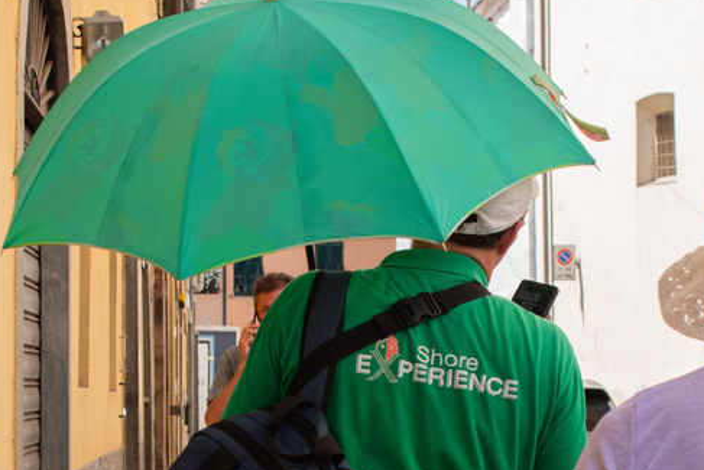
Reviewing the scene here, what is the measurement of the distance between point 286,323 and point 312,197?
25 cm

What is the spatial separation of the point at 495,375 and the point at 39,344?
14.0ft

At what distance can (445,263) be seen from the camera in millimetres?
2517

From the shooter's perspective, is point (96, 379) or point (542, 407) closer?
point (542, 407)

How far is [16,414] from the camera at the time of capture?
198 inches

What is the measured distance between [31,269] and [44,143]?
3.40 m

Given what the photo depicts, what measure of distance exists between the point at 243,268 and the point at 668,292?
41652 millimetres

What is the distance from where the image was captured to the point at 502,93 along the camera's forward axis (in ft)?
8.51

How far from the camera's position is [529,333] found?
2417 millimetres

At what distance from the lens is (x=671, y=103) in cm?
2039

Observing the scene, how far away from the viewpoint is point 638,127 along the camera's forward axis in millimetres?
20849

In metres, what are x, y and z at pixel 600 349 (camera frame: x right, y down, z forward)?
(4.28, 1.97, 21.40)

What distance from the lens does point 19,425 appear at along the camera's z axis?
16.6ft

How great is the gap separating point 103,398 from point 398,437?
577 centimetres

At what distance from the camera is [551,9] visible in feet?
74.5

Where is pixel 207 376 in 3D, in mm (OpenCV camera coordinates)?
(-1843, 1810, 16139)

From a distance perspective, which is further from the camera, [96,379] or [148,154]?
[96,379]

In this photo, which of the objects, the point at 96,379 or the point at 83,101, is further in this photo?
the point at 96,379

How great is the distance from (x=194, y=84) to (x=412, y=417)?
0.81 m

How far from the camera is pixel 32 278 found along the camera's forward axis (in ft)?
19.9

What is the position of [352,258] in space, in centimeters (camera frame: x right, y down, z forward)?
(0, 77, 4165)
